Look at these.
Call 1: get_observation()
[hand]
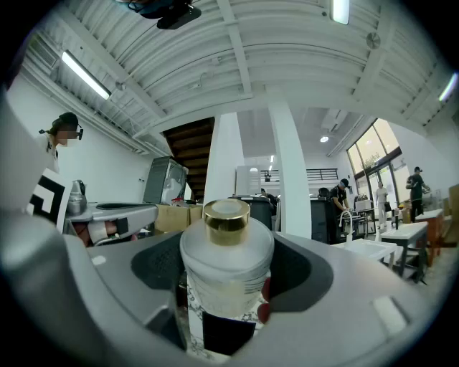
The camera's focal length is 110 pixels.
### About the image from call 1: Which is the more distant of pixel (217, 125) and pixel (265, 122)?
pixel (265, 122)

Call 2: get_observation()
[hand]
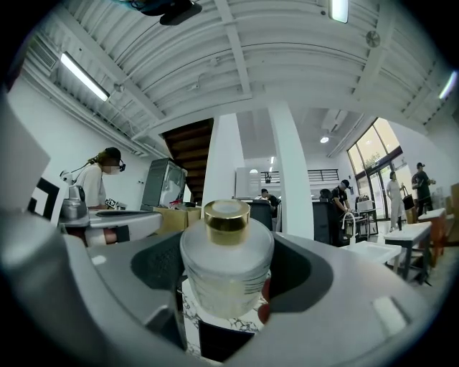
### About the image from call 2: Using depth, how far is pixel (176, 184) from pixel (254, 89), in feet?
~6.5 ft

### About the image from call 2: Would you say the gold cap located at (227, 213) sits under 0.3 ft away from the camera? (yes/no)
yes

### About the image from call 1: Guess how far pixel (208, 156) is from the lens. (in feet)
~7.9 ft

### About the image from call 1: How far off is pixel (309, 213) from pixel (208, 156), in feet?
~7.1 ft

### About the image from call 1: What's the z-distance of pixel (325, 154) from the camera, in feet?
~15.7 ft

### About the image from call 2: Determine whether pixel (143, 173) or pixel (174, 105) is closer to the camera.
pixel (174, 105)

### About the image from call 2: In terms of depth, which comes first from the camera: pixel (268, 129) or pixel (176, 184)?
pixel (176, 184)

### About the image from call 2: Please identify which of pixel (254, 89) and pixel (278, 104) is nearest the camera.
pixel (278, 104)

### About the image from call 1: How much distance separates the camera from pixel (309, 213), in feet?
~2.4 ft

